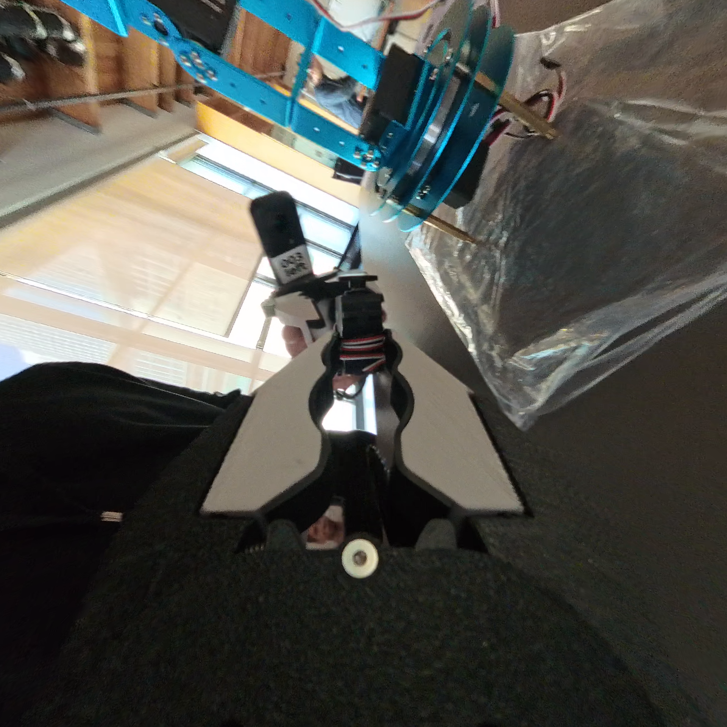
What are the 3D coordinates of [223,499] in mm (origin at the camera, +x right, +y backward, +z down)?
(-30, -65, 29)

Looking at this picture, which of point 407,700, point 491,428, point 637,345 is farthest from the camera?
point 637,345

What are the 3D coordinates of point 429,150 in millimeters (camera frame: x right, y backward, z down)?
(37, -171, -120)

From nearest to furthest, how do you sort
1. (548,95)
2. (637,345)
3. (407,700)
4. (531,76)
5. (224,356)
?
1. (407,700)
2. (637,345)
3. (548,95)
4. (531,76)
5. (224,356)

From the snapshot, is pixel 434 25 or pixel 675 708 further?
pixel 434 25

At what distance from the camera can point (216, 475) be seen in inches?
2.75

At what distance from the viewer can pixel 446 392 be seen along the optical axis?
0.095 meters

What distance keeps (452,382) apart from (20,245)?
2864 millimetres

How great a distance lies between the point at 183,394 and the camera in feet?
1.239

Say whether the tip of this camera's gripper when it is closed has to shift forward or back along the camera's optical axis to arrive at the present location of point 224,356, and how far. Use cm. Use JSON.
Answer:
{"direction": "forward", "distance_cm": 209.0}

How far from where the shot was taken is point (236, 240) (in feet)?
9.644

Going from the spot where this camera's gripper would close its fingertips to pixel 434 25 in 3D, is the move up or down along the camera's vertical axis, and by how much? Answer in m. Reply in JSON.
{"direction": "up", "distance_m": 0.533}

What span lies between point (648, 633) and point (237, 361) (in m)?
2.442

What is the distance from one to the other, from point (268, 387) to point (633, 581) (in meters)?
0.125

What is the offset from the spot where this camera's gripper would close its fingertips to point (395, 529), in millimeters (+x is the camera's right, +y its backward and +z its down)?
(23, -57, 129)

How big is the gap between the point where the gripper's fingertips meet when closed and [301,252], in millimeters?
200

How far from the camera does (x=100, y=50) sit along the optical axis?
3.062 m

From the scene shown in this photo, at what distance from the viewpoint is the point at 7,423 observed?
0.247 metres

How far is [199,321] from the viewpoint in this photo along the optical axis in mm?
2192

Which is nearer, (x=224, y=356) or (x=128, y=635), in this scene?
(x=128, y=635)

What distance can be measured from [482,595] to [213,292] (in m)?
2.704

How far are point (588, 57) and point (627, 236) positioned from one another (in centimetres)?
12.9

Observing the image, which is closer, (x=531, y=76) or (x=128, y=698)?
(x=128, y=698)

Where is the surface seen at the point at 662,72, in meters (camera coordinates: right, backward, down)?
(0.125, -0.127, -0.122)

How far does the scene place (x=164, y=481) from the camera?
6.8 centimetres

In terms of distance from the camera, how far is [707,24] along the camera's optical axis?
117 mm

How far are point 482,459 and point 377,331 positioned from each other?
0.271ft
